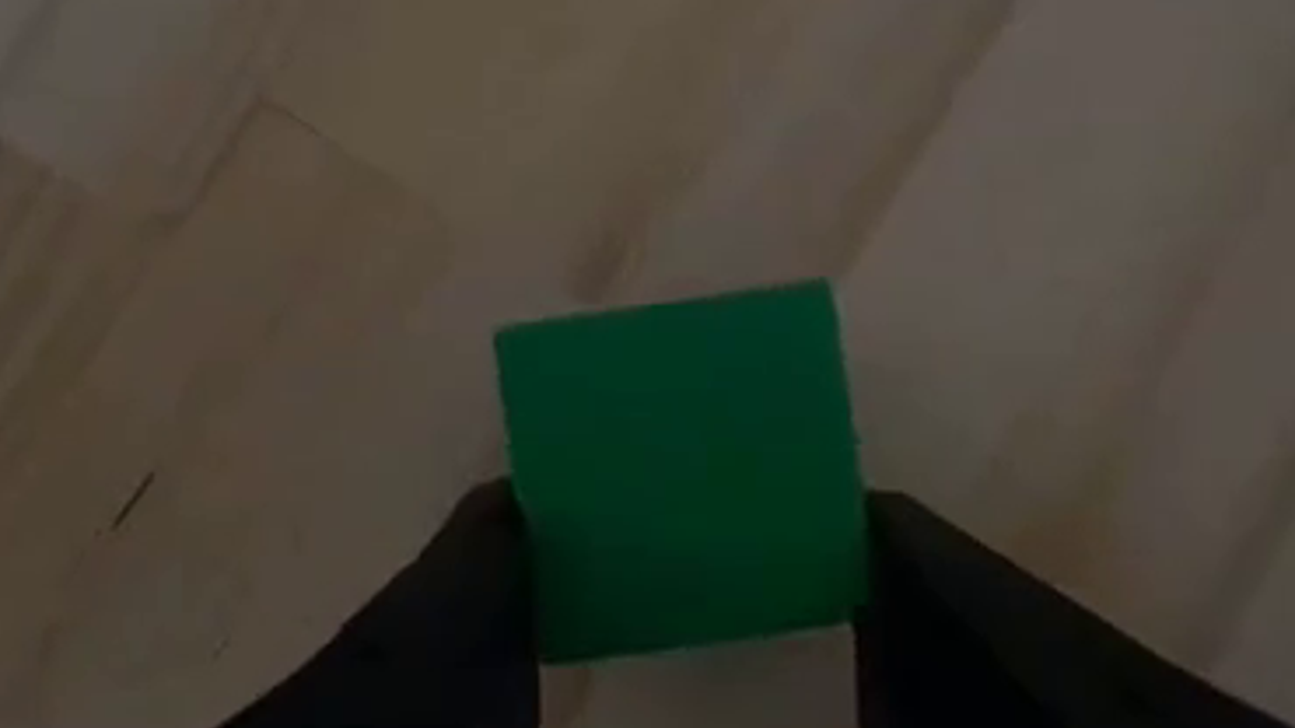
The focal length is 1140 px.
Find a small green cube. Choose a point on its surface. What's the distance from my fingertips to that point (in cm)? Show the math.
Where the fingertips would meet: at (708, 555), depth ~ 11.0 cm
Small green cube: at (677, 400), depth ~ 9.8 cm
Ahead = object depth - fingertip depth = 9.8 - 11.0 = -1.2 cm
Right of the fingertips ~ -0.4 cm
Down from the fingertips ~ -1.5 cm
Straight-line distance = sqrt(ahead**2 + right**2 + down**2) = sqrt((-1.2)**2 + (-0.4)**2 + (-1.5)**2) = 2.0 cm
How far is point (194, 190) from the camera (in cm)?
12.8
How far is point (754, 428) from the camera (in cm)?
9.7
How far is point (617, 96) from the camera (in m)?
0.127
